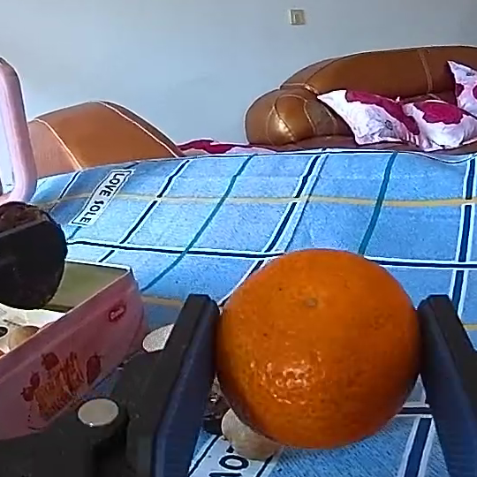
<question>Not the length, the width: how wide is the firm orange at (319,334) (meters)? A rough figure will do. Just the number.</question>
<answer>0.04</answer>
